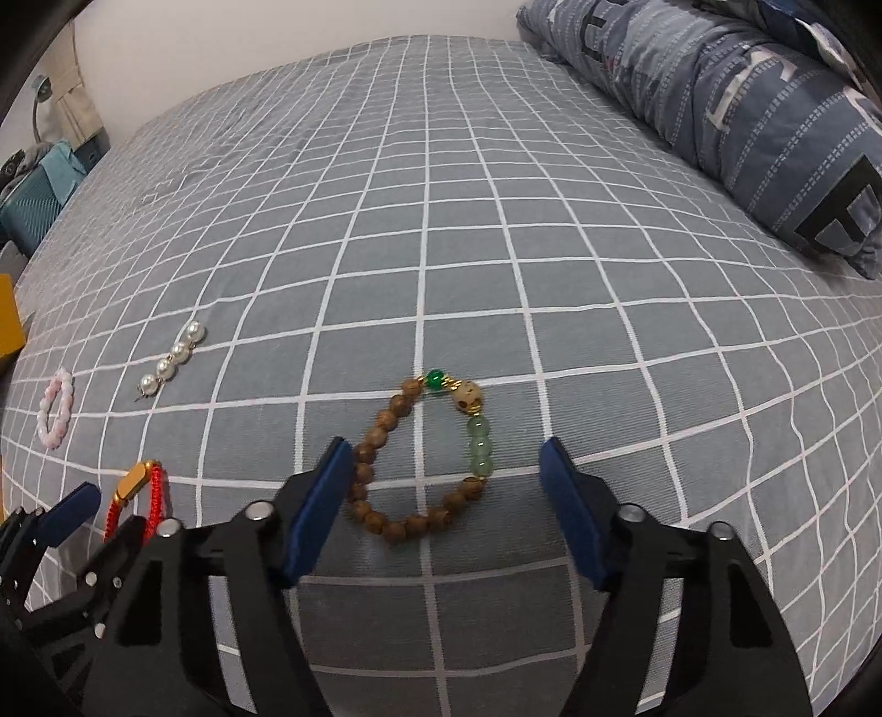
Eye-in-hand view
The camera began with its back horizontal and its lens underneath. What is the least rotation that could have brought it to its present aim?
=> 35°
